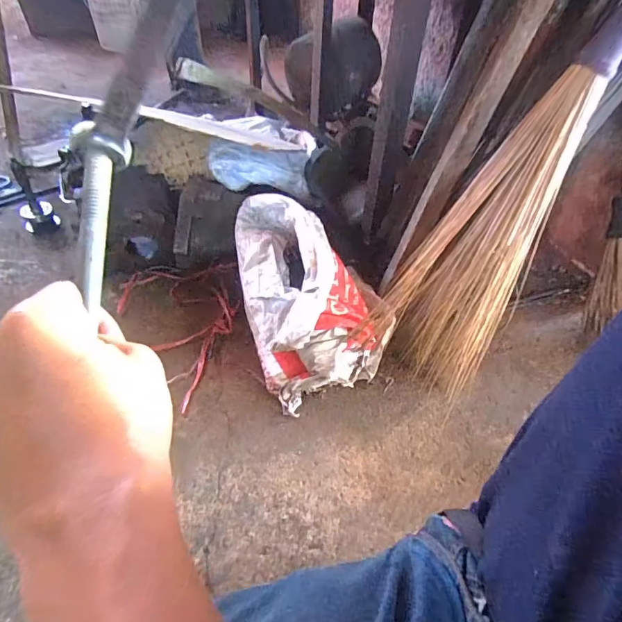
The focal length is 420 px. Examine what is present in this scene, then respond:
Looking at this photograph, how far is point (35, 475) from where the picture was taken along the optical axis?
14.6 centimetres

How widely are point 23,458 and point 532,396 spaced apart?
911 millimetres

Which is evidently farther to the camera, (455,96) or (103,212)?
(455,96)

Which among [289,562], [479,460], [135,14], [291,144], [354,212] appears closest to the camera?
[289,562]

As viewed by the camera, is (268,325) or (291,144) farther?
(291,144)

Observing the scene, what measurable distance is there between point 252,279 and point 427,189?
397 millimetres

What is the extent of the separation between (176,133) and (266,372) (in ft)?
2.21

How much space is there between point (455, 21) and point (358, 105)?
41.3 cm

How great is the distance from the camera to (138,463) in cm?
15.1

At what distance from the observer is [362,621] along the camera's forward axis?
272 mm

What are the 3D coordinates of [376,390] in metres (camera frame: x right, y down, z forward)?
(0.134, 0.163, 0.856)

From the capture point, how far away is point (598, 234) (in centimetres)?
112.5

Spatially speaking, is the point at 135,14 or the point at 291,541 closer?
the point at 291,541

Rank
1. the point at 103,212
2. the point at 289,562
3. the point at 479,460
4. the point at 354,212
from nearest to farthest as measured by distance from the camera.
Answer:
the point at 103,212
the point at 289,562
the point at 479,460
the point at 354,212

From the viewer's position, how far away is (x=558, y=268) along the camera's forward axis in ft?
3.67

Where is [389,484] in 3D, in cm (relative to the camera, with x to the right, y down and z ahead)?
(13.4, 29.9, 71.9)

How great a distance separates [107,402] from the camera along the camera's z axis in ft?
0.53

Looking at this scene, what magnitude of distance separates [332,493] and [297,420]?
14.8cm

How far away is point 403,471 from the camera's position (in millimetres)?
737

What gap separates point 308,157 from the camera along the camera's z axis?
3.912 ft

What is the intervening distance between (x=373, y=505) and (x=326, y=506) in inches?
3.10

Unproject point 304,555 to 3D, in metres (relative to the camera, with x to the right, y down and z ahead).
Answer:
(-0.010, 0.372, 0.635)

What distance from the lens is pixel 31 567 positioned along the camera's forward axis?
5.31 inches
